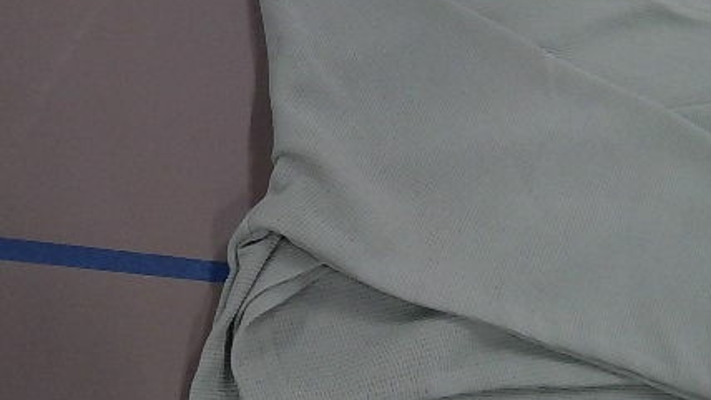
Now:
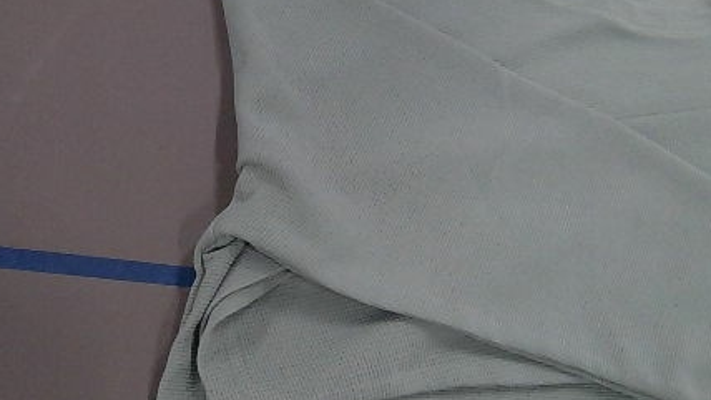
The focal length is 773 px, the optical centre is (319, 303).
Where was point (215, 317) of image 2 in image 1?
[249, 315]
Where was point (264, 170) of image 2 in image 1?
[301, 160]
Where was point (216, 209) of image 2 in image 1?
[251, 202]
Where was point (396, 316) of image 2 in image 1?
[437, 313]
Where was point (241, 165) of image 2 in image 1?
[277, 155]
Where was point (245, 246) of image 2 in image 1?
[280, 240]
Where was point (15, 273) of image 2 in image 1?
[44, 267]
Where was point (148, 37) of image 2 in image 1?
[180, 23]
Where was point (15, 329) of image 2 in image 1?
[44, 325]
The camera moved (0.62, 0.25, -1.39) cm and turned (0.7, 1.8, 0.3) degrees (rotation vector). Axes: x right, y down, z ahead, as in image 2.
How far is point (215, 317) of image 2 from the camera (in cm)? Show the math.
Match in image 1: (249, 315)
Lens distortion: small
Corrected for the turn = (249, 315) rotated by (-0.7, -1.8, -0.3) degrees = (225, 325)
Disparity in x = 225 − 215 = 10 px
Pixels from centre = 225 − 319 = -94 px
Depth = (focal length × move right − pixels from centre × move ahead) ÷ disparity = (773 × 0.62 − (-94) × (-1.39)) ÷ 10 = (479.26 − 130.66) ÷ 10 = 348.6 ÷ 10 = 34.9 cm
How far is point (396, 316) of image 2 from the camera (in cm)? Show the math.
Match in image 1: (437, 313)
Lens distortion: small
Corrected for the turn = (437, 313) rotated by (-0.7, -1.8, -0.3) degrees = (412, 322)
Disparity in x = 412 − 396 = 16 px
Pixels from centre = 412 − 319 = 93 px
Depth = (focal length × move right − pixels from centre × move ahead) ÷ disparity = (773 × 0.62 − 93 × (-1.39)) ÷ 16 = (479.26 − (-129.27)) ÷ 16 = 608.53 ÷ 16 = 38.0 cm
